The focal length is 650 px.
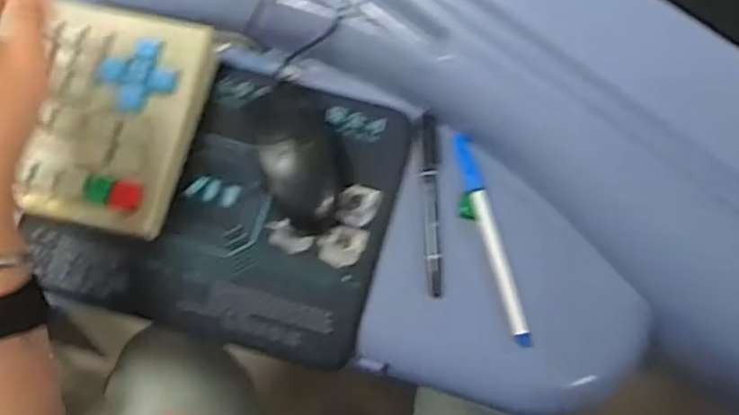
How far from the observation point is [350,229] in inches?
18.40

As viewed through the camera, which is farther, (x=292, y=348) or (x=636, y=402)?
(x=636, y=402)

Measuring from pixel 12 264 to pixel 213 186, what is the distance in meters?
0.152

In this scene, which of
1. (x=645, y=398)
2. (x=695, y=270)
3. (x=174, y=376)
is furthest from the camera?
(x=645, y=398)

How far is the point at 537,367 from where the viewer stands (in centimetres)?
44.9

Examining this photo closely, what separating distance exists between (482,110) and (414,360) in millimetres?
186

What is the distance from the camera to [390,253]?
462 millimetres

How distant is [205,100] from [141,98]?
0.047 m

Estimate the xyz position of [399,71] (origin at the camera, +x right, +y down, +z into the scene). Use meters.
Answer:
(0.023, -0.102, 0.484)

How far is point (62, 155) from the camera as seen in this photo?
0.453 m

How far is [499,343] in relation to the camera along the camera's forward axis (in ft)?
1.464

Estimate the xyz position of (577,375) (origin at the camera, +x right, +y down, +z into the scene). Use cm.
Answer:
(15.4, 12.5, 47.8)

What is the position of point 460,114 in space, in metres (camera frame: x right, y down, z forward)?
(0.068, -0.070, 0.482)

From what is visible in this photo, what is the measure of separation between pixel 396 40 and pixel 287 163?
0.395 feet

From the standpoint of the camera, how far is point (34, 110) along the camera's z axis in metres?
0.356

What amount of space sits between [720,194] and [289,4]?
322mm

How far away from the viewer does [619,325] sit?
46.8cm

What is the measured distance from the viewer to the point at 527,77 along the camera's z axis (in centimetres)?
44.5

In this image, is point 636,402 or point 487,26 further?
point 636,402

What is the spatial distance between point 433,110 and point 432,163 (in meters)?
0.042

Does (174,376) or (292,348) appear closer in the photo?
(292,348)

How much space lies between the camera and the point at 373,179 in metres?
0.480

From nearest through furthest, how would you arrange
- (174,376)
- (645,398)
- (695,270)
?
(695,270), (174,376), (645,398)
